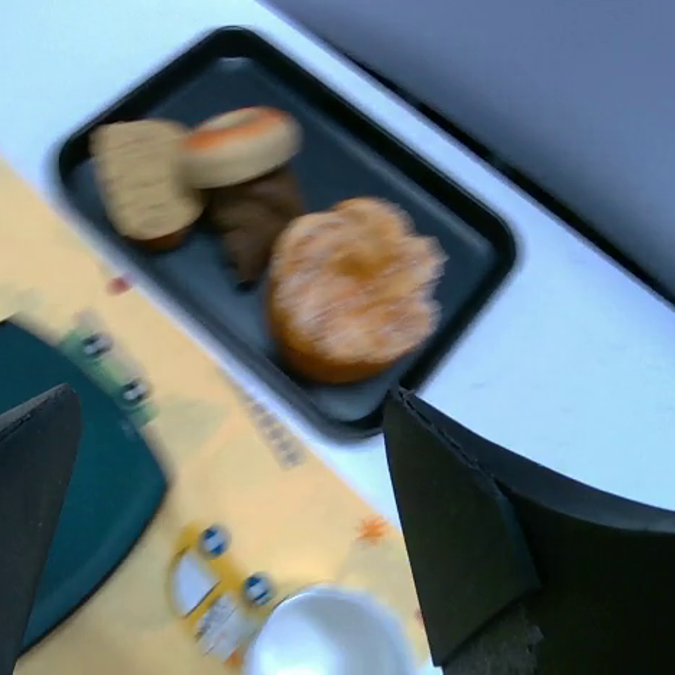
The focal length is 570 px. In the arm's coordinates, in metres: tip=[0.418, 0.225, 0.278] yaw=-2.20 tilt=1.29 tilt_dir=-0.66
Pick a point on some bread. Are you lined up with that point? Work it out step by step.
Bread: at (351, 278)
Where the gripper would land if lowered vertically: (206, 507)
Error right in the image ≈ 0.089 m
Error up in the image ≈ 0.141 m
Image right, in the arm's axes = (cos(yaw), sin(yaw)) = (cos(-2.20), sin(-2.20)) = (-0.589, -0.808)
Image up, in the arm's axes = (-sin(yaw), cos(yaw)) = (0.808, -0.589)
Move = error right · image right + error up · image up = 0.089 · (-0.589, -0.808) + 0.141 · (0.808, -0.589) = (0.062, -0.155) m
New position = tip + move = (0.418, 0.225) + (0.062, -0.155) = (0.480, 0.070) m
Distance to move = √(0.062² + (-0.155)²) = 0.167 m
Lined up (within 0.02 m)? 0.167 ≥ 0.02, so no
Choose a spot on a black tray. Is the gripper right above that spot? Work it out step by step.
Black tray: at (349, 157)
Where the gripper would land if lowered vertically: (206, 507)
Error right in the image ≈ 0.113 m
Error up in the image ≈ 0.301 m
Image right, in the arm's axes = (cos(yaw), sin(yaw)) = (cos(-2.20), sin(-2.20)) = (-0.589, -0.808)
Image up, in the arm's axes = (-sin(yaw), cos(yaw)) = (0.808, -0.589)
Move = error right · image right + error up · image up = 0.113 · (-0.589, -0.808) + 0.301 · (0.808, -0.589) = (0.177, -0.269) m
New position = tip + move = (0.418, 0.225) + (0.177, -0.269) = (0.595, -0.044) m
Distance to move = √(0.177² + (-0.269)²) = 0.322 m
Lined up (within 0.02 m)? 0.322 ≥ 0.02, so no
